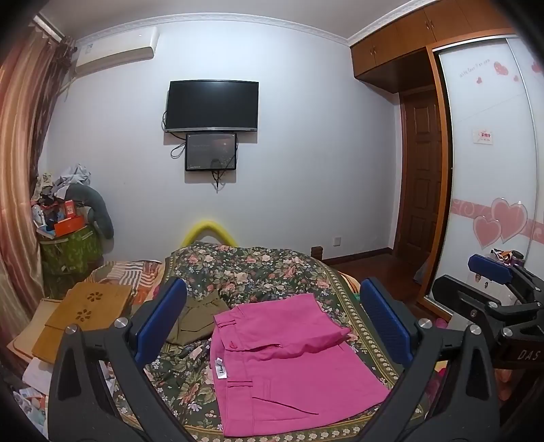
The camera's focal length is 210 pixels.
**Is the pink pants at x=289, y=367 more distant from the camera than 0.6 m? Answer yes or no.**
no

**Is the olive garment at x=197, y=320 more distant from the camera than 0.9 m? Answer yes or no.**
no

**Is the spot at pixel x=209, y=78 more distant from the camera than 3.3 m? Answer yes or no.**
no

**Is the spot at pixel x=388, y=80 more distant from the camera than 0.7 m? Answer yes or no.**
yes

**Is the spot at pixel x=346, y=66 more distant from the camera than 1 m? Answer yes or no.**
yes

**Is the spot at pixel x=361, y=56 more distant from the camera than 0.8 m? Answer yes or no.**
yes

